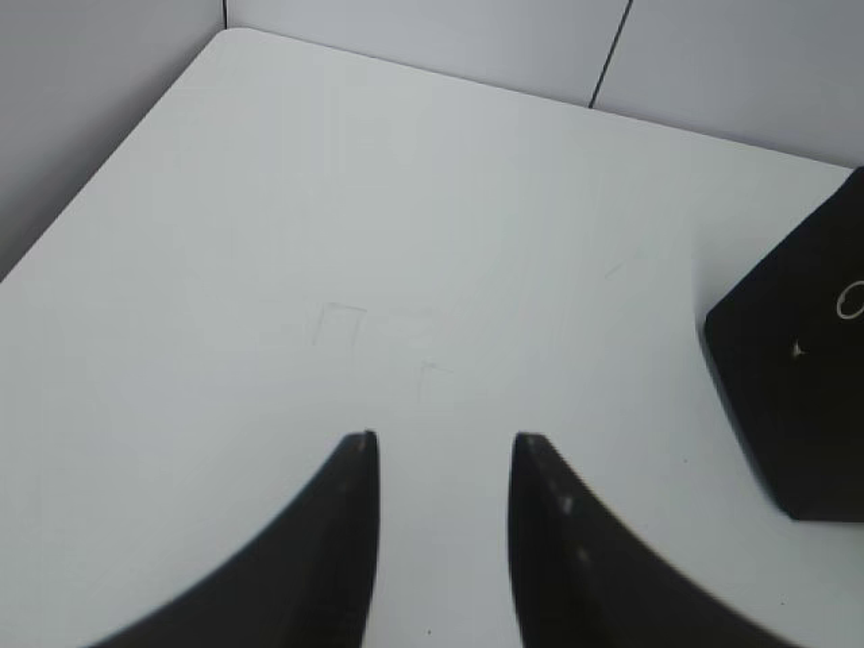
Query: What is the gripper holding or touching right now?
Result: The gripper isn't holding anything, as its fingers are open with nothing between them but the surface beyond.
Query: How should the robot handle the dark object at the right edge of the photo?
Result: Approach it slowly and move the camera to see the rest of it before trying to grip it.
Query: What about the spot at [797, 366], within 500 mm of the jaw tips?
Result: yes
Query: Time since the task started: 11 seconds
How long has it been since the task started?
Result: 11 seconds
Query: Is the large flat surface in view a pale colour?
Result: Yes, it is.
